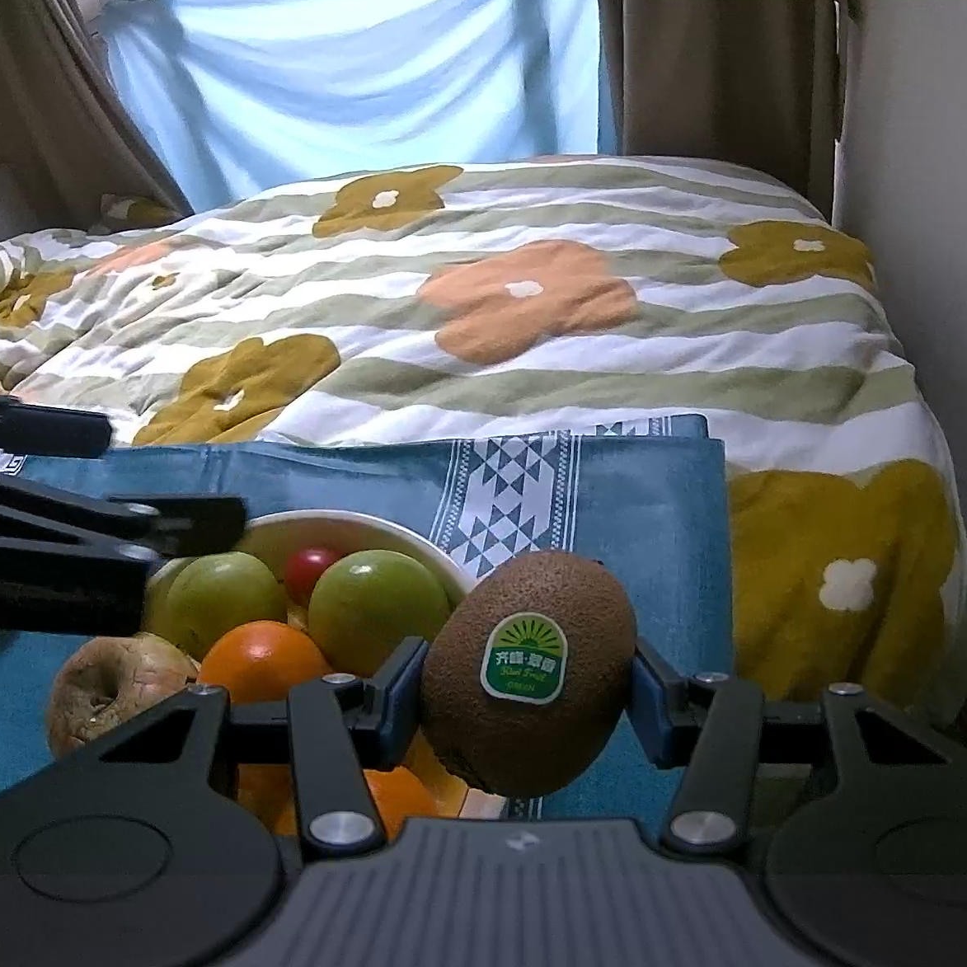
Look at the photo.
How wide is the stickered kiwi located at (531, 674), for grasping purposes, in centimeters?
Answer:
Just about 4 cm.
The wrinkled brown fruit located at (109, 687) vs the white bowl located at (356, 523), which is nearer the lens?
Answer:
Closer: the wrinkled brown fruit
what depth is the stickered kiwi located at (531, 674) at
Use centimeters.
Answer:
The camera is 12 cm from the stickered kiwi located at (531, 674).
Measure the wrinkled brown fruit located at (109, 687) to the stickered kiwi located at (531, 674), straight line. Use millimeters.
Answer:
My estimate is 175 mm.
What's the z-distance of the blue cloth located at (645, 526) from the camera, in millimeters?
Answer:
The camera is 281 mm from the blue cloth located at (645, 526).
